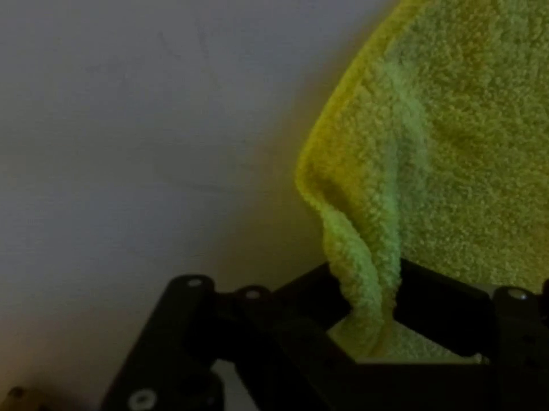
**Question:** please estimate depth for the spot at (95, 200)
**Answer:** Approx. 14.0 centimeters.

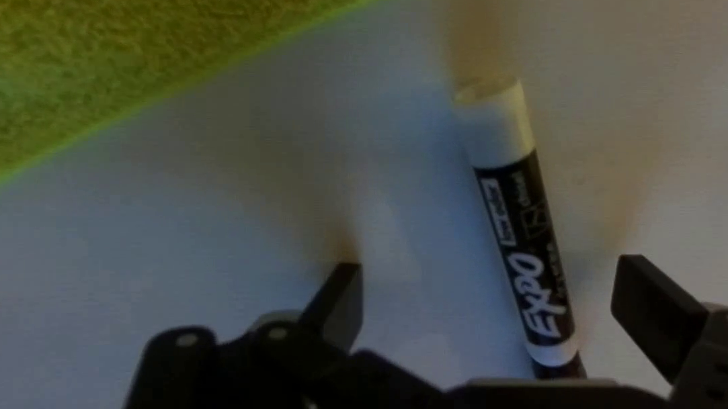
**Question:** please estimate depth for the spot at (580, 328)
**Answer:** Approx. 16.9 centimeters.

